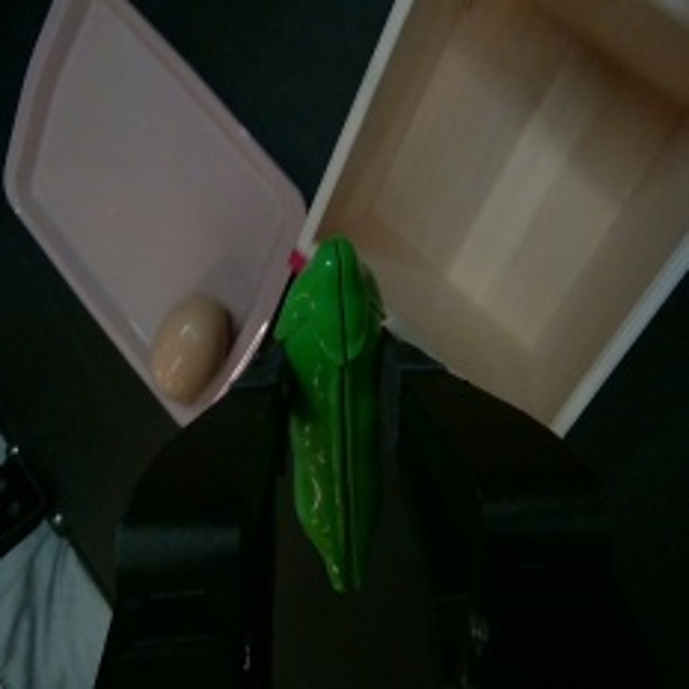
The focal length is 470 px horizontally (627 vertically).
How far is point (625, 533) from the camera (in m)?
0.23
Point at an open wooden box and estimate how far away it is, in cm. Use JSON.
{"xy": [539, 155], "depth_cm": 23.0}
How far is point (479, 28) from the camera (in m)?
0.23
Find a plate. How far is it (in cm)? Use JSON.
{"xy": [123, 138], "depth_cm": 32.8}
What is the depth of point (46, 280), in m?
0.38
